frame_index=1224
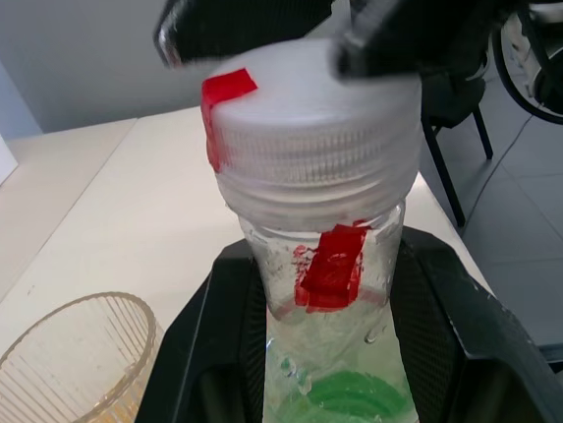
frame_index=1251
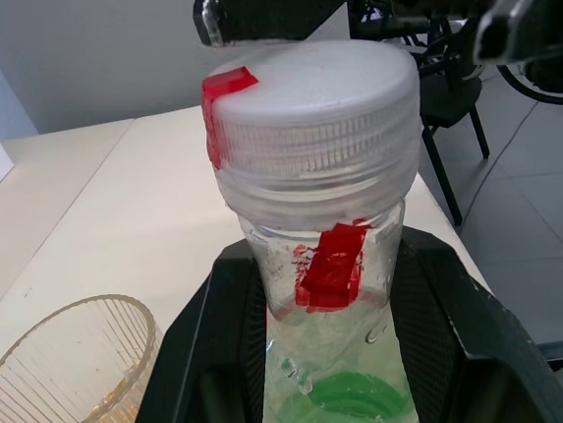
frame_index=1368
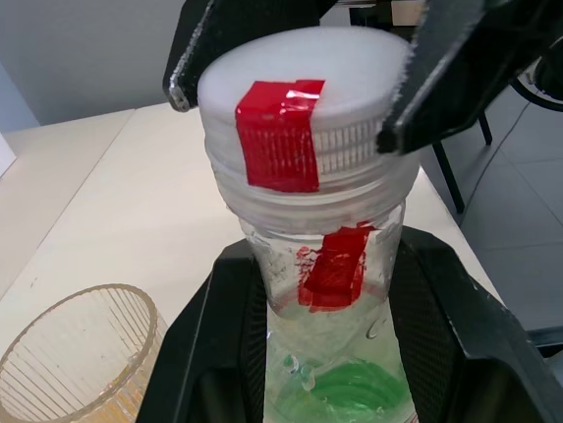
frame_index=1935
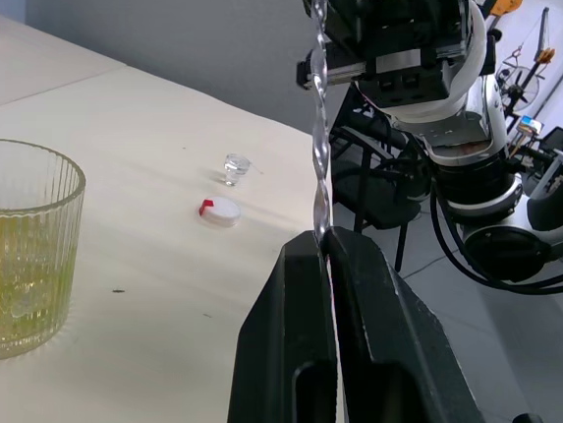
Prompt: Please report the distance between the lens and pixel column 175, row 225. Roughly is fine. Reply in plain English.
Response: 356 mm, roughly.

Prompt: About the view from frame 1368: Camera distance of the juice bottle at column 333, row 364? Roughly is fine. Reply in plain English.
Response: I'd say 99 mm.

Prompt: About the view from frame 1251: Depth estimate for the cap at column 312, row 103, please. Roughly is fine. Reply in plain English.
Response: About 54 mm.

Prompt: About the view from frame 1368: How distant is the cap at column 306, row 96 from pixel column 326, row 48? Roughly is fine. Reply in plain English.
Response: approx 17 mm

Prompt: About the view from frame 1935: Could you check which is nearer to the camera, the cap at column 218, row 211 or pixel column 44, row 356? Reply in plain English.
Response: It looks like pixel column 44, row 356 is nearer.

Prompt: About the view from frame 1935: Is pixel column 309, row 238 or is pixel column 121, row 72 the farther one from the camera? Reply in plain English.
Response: Looks like pixel column 121, row 72.

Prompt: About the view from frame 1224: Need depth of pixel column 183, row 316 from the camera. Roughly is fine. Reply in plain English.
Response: The camera is 66 mm from pixel column 183, row 316.

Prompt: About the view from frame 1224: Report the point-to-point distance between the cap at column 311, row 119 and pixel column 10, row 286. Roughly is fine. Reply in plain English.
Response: Just about 412 mm.

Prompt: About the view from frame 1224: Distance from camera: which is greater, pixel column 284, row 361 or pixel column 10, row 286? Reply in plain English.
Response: I think pixel column 10, row 286.

